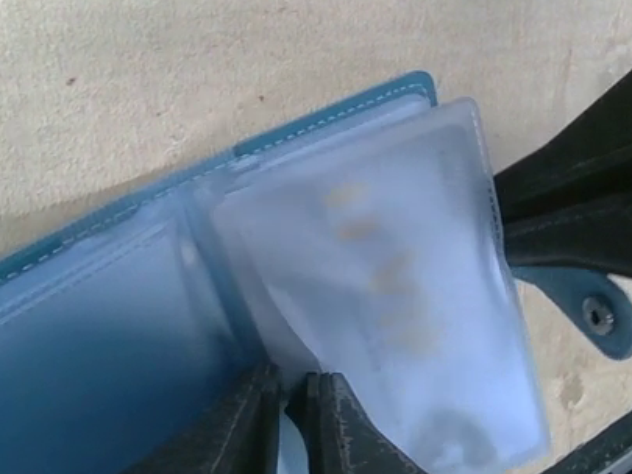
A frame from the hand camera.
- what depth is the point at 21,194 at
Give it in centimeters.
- 12.1 centimeters
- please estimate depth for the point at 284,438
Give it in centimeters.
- 14.4 centimeters
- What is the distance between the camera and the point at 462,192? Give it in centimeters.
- 14.1 centimeters
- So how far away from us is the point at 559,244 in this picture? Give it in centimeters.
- 12.7 centimeters
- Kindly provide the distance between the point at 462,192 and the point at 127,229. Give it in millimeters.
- 68 millimeters
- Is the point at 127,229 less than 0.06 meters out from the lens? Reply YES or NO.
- NO
